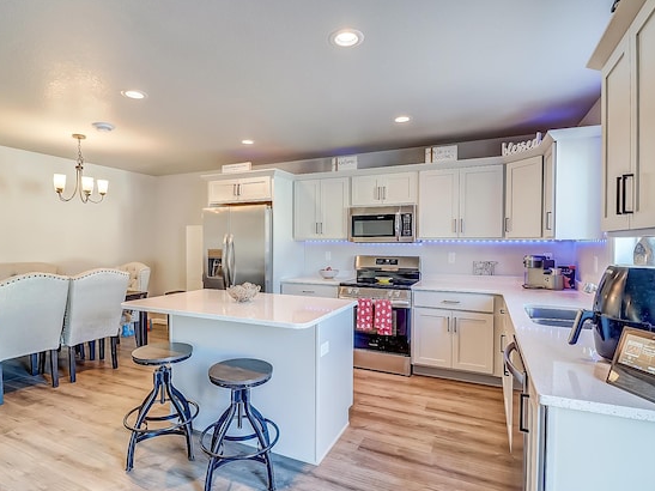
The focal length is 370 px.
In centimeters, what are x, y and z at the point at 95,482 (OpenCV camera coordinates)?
(-130, 132, 201)

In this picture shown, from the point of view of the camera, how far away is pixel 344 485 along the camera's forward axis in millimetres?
2038

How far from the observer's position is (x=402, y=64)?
230 centimetres

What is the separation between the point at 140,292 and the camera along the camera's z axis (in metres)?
4.30

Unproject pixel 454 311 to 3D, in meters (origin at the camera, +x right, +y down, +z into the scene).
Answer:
(1.20, 0.63, 3.59)

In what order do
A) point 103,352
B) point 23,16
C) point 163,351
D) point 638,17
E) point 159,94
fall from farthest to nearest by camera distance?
1. point 103,352
2. point 159,94
3. point 163,351
4. point 23,16
5. point 638,17

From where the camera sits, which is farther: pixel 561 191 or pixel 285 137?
pixel 285 137

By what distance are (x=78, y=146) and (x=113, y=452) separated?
3.37 m

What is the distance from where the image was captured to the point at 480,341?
3491 millimetres

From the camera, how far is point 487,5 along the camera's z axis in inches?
68.5

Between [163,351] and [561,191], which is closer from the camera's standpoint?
[163,351]

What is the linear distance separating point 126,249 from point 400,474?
201 inches

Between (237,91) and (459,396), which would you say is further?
(459,396)

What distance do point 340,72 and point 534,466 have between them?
2.24 m

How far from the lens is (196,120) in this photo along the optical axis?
3.28 m

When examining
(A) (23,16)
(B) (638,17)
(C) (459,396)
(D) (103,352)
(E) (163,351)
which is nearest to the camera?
(B) (638,17)

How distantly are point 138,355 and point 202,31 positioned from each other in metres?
1.86

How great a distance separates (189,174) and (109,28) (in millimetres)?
4140

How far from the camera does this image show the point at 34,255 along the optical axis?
4.46 metres

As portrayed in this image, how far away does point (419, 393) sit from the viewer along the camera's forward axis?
3344mm

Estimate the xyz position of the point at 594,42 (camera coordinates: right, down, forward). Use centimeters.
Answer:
(144, -109, 207)

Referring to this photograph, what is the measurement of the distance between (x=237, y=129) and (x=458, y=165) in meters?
2.25

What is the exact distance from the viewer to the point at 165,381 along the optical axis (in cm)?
227
